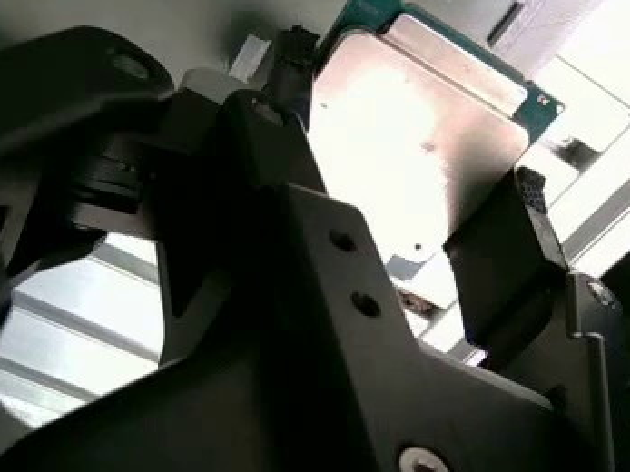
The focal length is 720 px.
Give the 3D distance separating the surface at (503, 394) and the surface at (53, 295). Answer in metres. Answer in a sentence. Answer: The segment joining the surface at (503, 394) and the surface at (53, 295) has a length of 0.205 m.
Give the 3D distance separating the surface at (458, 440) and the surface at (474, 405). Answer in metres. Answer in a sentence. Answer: The segment joining the surface at (458, 440) and the surface at (474, 405) has a length of 0.017 m.
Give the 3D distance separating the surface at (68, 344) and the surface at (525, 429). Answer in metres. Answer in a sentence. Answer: The segment joining the surface at (68, 344) and the surface at (525, 429) has a length of 0.220 m.
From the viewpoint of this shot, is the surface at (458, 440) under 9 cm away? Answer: Yes
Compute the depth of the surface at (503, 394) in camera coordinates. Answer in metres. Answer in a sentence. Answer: Along the camera's viewing axis, the surface at (503, 394) is 0.094 m out.
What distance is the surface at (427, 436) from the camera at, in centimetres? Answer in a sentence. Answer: The depth of the surface at (427, 436) is 7.2 cm.
